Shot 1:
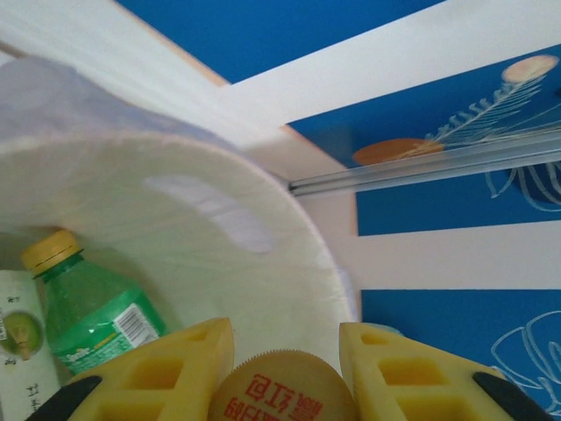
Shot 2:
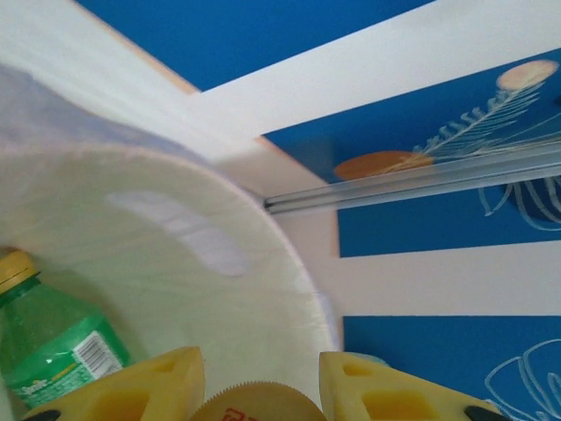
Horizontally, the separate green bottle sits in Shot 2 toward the left.
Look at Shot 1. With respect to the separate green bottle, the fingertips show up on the right side of the frame.
